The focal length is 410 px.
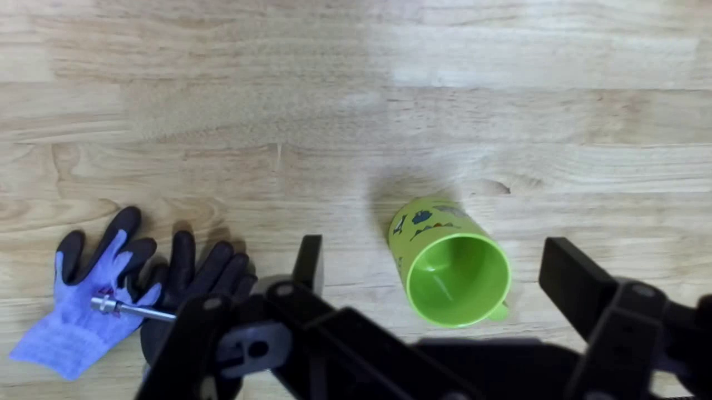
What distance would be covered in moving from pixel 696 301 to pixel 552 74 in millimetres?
327

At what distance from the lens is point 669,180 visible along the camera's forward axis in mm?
415

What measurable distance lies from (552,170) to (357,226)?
7.83 inches

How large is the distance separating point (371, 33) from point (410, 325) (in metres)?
0.30

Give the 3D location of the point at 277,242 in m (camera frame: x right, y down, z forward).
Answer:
(-0.079, 0.040, 0.401)

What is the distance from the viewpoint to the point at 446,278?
15.71 inches

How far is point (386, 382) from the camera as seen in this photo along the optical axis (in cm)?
7.5

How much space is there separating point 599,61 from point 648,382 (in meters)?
0.38

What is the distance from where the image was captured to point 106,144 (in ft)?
1.17

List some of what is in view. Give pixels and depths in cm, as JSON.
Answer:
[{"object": "mug", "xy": [450, 266], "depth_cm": 40.6}, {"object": "gloves", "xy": [83, 327], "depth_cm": 39.0}]

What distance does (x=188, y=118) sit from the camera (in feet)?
1.17

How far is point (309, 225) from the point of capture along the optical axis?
0.40 m

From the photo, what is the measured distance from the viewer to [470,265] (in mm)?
382

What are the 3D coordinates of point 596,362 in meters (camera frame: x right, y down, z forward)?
(0.046, 0.031, 0.079)

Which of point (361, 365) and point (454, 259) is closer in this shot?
point (361, 365)

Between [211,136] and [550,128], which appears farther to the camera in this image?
[550,128]

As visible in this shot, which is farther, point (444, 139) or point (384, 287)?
point (384, 287)

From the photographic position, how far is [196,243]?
0.39m
